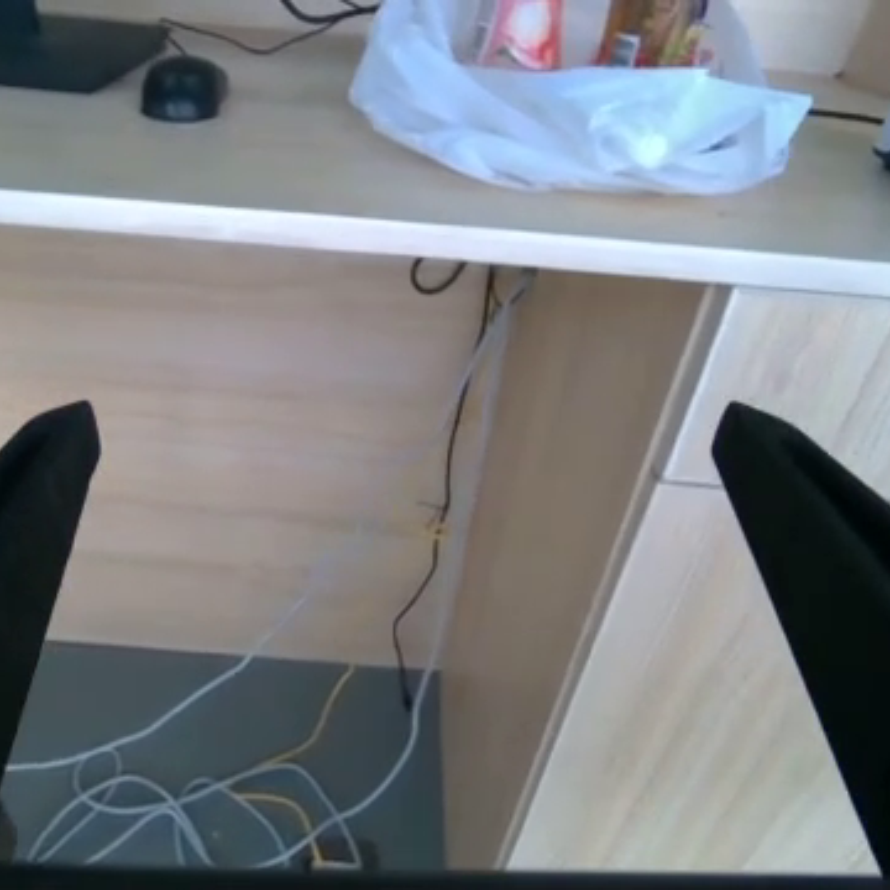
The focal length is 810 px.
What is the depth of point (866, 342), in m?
0.423
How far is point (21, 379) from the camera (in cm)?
100.6
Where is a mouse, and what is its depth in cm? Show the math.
Position in the image: (186, 77)
Endpoints: (142, 89), (226, 89)
Apparent size = 226 − 142 = 84 px
Real size ≈ 5.4 cm
Distance = focal length × real size / apparent size = 810 × 5.4 / 84 = 52.1 cm
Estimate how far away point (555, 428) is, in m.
0.695
